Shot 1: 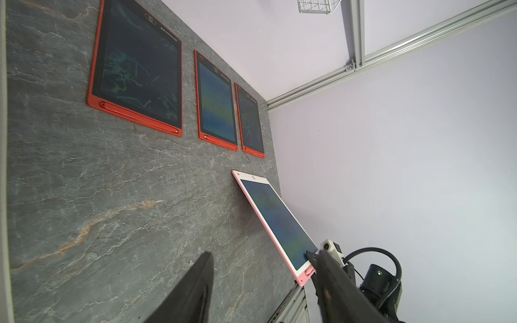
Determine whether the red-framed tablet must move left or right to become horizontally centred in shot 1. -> right
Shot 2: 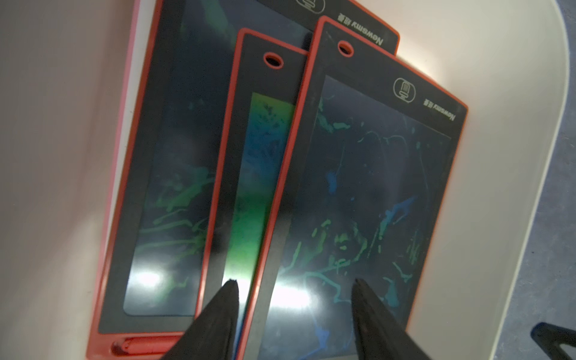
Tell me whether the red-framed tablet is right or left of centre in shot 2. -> right
